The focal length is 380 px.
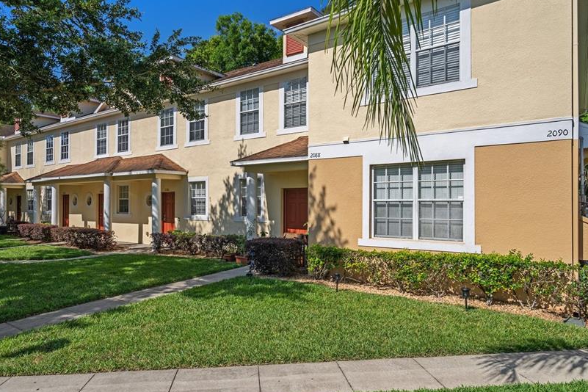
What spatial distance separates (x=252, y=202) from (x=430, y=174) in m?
6.36

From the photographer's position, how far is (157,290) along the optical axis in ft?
28.7

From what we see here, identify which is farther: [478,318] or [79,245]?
[79,245]

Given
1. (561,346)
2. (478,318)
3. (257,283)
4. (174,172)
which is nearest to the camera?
(561,346)

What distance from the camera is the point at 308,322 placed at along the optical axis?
20.8 feet

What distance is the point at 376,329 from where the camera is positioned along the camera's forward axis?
6.07 metres

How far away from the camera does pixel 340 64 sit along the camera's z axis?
388cm

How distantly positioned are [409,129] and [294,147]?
25.3ft

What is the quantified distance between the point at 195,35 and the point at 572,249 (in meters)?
10.2

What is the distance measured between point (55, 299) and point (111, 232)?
9.45 metres

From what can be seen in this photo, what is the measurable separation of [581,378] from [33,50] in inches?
482

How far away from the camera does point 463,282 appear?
8.14 meters

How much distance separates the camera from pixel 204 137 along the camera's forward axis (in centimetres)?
1585

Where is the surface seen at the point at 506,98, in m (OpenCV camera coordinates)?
(4.25, -1.97, 7.95)

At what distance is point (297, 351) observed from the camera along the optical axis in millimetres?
5122

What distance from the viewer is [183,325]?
6.14 meters

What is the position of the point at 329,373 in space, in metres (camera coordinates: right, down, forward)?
(0.42, 2.17, 4.59)

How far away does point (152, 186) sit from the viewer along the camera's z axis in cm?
1591

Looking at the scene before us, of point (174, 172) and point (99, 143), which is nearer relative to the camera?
point (174, 172)

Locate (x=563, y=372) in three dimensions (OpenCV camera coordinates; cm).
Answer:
(325, 214, 478)

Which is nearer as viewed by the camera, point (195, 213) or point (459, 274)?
point (459, 274)

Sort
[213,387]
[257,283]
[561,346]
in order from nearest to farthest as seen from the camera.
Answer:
[213,387]
[561,346]
[257,283]

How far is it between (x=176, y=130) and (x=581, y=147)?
47.0 feet
